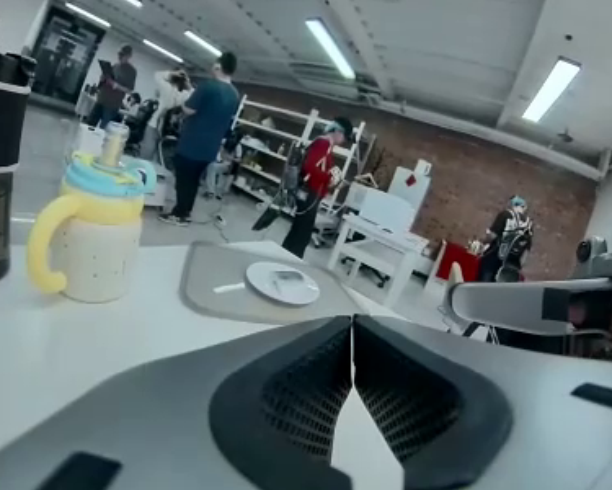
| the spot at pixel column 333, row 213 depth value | 3.93 m |
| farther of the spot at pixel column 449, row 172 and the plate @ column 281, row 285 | The spot at pixel column 449, row 172 |
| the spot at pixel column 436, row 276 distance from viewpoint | 3.13 m |
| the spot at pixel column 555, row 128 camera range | 2.05 m |
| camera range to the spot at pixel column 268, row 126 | 4.60 m |
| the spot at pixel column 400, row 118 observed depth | 3.61 m |
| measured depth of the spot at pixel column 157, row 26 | 3.89 m |
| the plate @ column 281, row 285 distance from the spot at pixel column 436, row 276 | 3.20 m |
